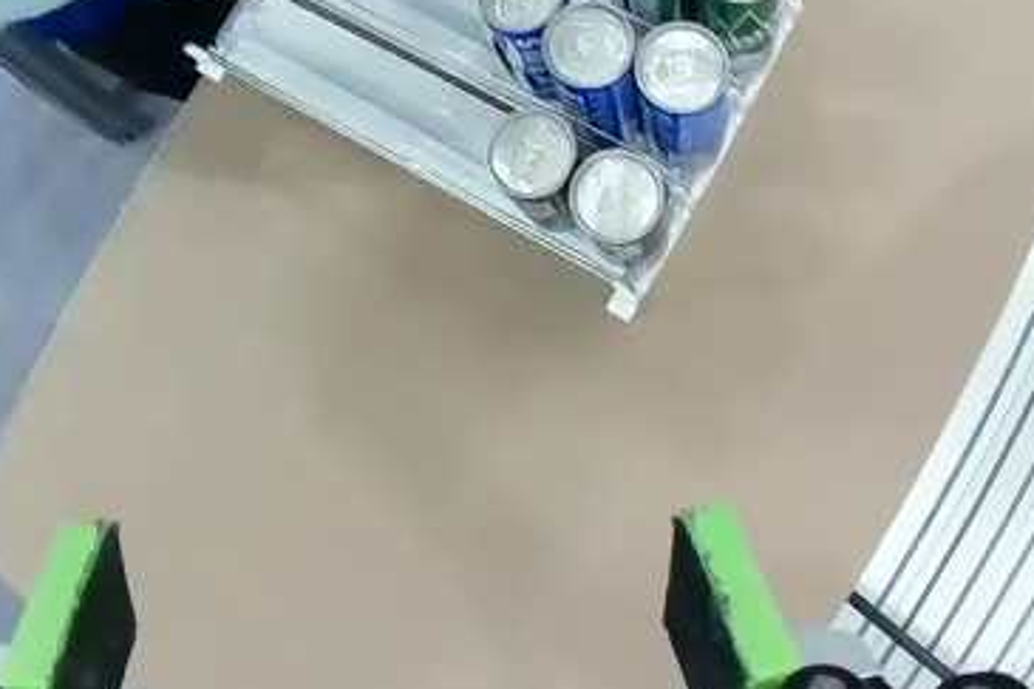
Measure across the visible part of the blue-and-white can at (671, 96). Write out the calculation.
Physical span: about 4.7 cm
Opposite edges: (641, 96), (726, 96)
Span in pixels = 726 - 641 = 85 px
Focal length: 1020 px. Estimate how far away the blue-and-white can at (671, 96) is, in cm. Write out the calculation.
Distance from the camera = focal length * physical span / span in pixels = 1020 * 4.7 / 85 = 56.4 cm
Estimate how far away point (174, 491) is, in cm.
72.8
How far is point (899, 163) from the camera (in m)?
0.628
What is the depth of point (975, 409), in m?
0.693
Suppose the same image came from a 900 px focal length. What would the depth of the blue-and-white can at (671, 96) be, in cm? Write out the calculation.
Distance from the camera = focal length * physical span / span in pixels = 900 * 4.7 / 85 = 49.8 cm
